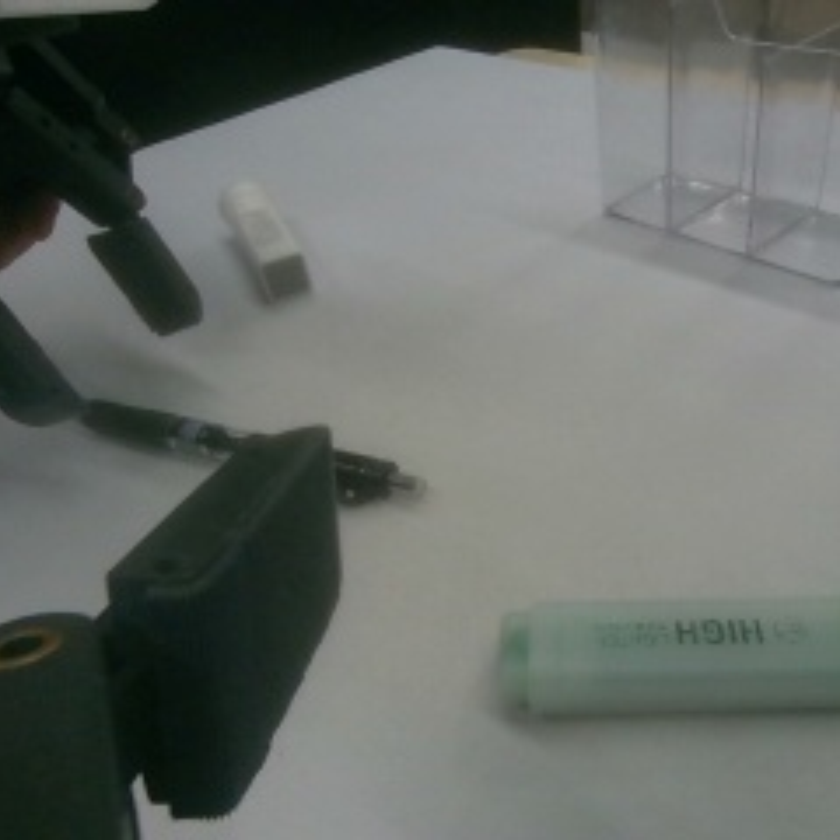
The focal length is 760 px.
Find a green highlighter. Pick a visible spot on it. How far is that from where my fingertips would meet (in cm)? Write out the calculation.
Where the fingertips would meet: pixel (590, 464), depth ≈ 11.2 cm
Green highlighter: pixel (701, 659), depth ≈ 16.2 cm
Ahead = object depth - fingertip depth = 16.2 - 11.2 = 5.0 cm
Right of the fingertips ≈ 2.8 cm
Down from the fingertips ≈ 4.5 cm
Distance = √(ahead² + right² + down²) = √(5.0² + 2.8² + 4.5²) = 7.3 cm
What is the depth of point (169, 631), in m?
0.064
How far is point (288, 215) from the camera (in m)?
0.403
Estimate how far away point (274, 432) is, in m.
0.261
